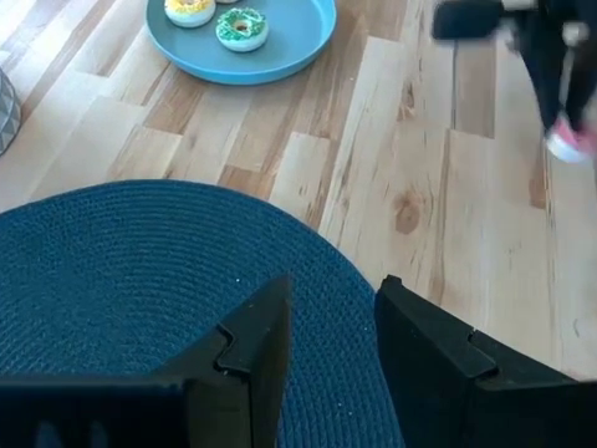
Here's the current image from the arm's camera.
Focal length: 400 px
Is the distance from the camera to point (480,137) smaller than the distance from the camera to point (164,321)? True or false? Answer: False.
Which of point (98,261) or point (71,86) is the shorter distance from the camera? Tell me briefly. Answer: Between point (98,261) and point (71,86), the one that comes first in depth is point (98,261).
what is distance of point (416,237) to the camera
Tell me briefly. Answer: Along the camera's viewing axis, point (416,237) is 0.314 metres out.
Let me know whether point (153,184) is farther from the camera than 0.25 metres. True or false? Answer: True.
